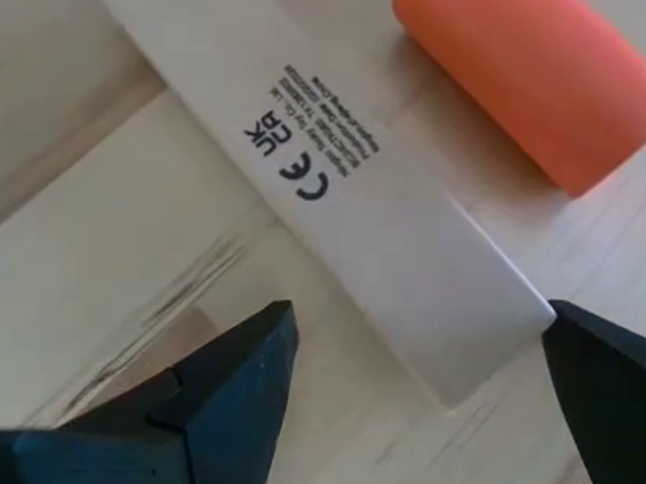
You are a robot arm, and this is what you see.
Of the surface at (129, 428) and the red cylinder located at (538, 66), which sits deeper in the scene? the red cylinder located at (538, 66)
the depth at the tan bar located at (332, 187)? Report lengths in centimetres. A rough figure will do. 11 centimetres
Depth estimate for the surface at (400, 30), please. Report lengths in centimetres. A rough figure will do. 13 centimetres
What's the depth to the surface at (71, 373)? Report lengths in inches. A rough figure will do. 5 inches
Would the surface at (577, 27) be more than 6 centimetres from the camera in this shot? yes
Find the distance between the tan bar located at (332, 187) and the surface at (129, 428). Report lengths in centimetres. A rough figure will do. 6 centimetres
